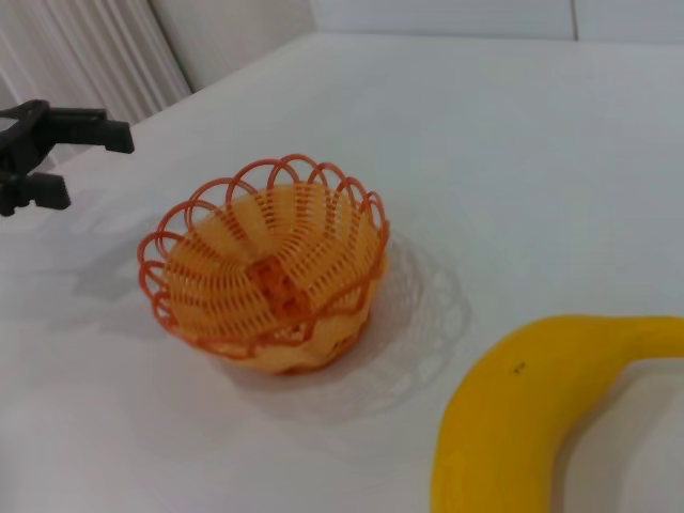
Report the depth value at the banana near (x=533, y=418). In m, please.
0.211 m
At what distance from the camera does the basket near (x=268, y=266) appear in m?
0.370 m
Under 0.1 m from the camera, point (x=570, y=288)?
no
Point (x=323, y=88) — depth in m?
0.623 m
